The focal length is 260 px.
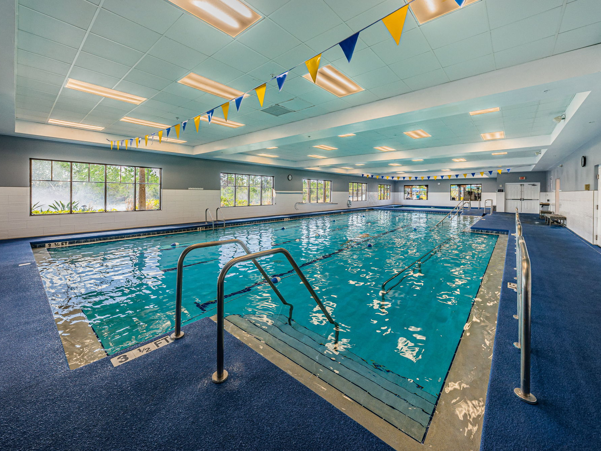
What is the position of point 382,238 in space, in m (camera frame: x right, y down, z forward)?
(2.75, 0.43, 8.50)

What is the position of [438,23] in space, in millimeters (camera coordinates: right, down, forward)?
(1589, -2318, 2913)

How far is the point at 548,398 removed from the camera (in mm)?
1442

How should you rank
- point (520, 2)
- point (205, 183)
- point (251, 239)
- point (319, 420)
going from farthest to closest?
point (205, 183) → point (251, 239) → point (520, 2) → point (319, 420)

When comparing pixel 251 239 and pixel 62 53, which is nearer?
pixel 62 53

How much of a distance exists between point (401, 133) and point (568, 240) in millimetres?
5240

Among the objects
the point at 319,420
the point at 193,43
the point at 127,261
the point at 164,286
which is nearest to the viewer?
the point at 319,420

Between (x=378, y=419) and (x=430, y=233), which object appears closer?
(x=378, y=419)

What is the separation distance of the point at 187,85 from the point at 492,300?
575 cm

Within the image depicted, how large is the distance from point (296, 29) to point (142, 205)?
9.39 metres

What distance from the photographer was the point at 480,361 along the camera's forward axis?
2.04m

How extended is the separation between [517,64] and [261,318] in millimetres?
5105

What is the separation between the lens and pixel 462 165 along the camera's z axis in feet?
46.7

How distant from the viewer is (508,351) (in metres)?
1.93

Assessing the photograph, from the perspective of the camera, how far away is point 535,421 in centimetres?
129

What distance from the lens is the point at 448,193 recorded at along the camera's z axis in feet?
74.2

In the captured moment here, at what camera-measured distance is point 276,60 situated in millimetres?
3678

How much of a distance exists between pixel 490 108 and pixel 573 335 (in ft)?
17.8

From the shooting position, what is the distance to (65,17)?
290 cm

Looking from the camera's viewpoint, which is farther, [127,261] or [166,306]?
[127,261]

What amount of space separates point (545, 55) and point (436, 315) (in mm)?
3862

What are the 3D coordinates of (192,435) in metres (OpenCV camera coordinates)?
(-0.52, 1.02, 1.26)

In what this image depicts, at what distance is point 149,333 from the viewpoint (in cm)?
275
